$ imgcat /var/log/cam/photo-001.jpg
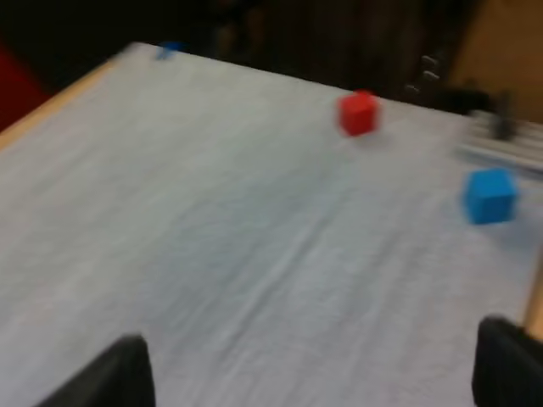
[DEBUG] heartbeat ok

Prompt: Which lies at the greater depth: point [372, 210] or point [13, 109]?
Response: point [13, 109]

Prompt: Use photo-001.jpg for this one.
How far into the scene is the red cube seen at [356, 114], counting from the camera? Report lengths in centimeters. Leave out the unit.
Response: 54.5

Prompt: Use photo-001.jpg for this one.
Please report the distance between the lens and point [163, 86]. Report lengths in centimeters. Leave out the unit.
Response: 65.4

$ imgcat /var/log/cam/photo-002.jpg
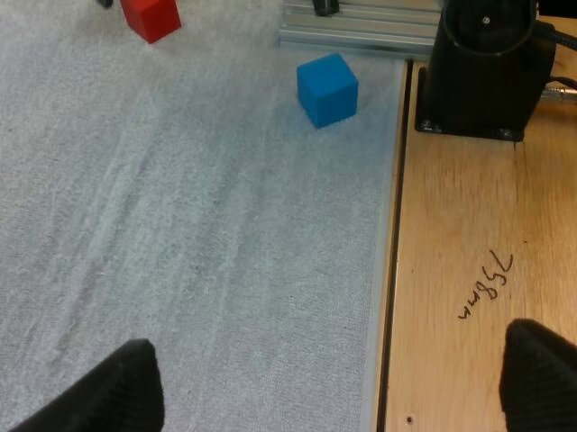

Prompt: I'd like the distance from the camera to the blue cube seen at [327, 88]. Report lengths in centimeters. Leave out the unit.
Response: 46.8

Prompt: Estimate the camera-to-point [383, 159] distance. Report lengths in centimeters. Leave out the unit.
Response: 47.2

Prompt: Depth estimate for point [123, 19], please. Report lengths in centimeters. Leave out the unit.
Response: 57.9

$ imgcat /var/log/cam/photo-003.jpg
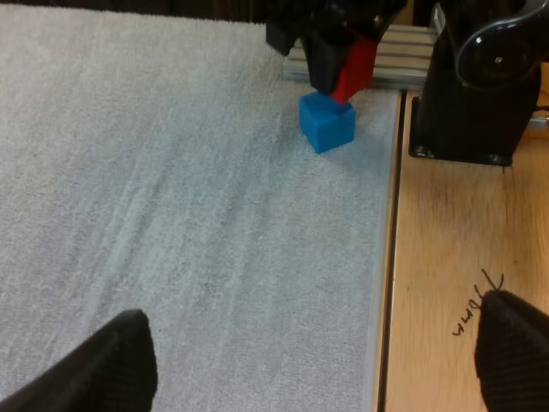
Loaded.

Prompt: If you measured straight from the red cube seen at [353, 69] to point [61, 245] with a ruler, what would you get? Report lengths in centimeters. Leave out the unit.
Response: 29.0

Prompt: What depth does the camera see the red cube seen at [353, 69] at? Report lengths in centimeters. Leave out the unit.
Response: 41.5

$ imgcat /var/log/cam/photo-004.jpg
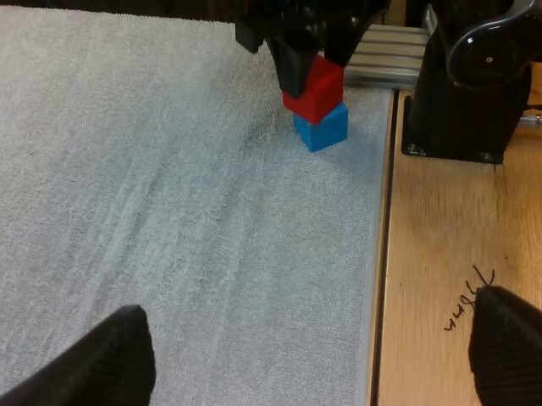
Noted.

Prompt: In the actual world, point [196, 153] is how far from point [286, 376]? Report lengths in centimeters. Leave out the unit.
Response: 23.8

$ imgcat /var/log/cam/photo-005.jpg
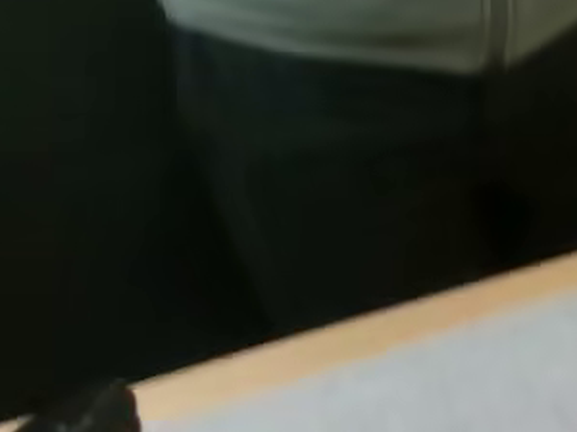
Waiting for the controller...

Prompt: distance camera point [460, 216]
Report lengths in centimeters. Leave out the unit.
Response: 76.6

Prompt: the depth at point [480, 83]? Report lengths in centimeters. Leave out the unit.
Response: 71.4

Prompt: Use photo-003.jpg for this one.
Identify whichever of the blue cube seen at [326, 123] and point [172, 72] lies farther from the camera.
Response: point [172, 72]

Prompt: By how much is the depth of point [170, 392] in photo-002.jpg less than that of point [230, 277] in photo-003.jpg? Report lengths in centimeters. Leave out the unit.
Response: 6.0

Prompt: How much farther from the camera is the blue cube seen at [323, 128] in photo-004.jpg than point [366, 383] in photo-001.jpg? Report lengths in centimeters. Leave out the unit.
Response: 10.7

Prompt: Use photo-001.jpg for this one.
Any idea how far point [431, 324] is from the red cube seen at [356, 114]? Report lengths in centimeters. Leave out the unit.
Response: 23.8

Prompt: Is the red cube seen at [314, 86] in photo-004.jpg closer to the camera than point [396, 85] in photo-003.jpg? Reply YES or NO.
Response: YES

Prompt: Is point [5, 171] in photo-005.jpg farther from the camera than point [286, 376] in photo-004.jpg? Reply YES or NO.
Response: YES

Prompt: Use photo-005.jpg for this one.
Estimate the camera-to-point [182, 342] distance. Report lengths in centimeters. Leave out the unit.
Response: 117.8

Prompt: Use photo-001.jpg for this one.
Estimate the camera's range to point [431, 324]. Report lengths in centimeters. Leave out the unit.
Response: 40.9

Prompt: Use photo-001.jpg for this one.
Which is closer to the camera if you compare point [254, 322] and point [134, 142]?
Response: point [254, 322]

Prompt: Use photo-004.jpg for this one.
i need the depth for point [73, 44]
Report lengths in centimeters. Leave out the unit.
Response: 61.1

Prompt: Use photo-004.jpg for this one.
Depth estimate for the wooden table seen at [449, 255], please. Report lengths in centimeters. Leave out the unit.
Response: 43.3

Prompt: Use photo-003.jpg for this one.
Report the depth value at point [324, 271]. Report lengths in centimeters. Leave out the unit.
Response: 43.3

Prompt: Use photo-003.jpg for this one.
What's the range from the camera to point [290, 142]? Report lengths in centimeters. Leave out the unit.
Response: 51.4

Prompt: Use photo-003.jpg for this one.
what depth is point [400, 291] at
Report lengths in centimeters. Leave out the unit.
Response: 41.9

